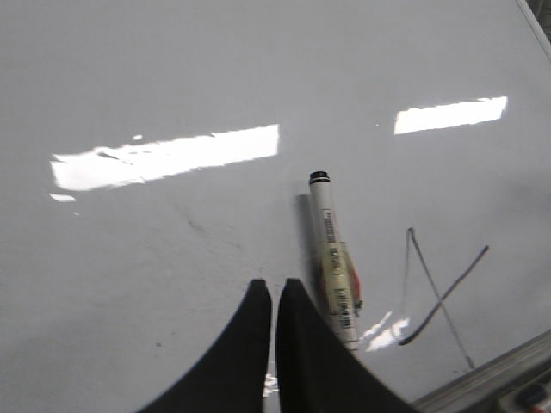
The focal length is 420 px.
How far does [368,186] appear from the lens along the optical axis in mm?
333

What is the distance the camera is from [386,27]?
40.2 cm

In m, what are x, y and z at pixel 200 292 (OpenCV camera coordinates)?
(-0.046, 0.062, 0.256)

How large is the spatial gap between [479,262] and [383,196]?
0.324 ft

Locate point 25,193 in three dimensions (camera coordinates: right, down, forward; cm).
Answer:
(-14.1, 0.2, 24.1)

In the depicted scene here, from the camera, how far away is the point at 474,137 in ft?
1.30

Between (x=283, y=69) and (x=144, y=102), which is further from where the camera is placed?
(x=283, y=69)

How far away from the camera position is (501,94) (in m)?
0.43

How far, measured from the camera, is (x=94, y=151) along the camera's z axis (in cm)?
26.3

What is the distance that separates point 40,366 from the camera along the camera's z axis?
0.21 m

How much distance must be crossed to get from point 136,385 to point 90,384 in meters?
0.02

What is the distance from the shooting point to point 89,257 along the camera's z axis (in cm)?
24.1

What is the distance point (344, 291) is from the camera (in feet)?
0.89

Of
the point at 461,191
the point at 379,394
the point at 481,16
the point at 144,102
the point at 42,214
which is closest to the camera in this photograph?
the point at 379,394

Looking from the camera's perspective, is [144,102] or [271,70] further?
[271,70]

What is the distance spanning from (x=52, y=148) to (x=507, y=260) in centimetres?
35.7

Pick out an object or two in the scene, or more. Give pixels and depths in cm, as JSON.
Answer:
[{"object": "marker", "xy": [331, 257], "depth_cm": 27.9}]

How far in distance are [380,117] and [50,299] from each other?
0.904 feet
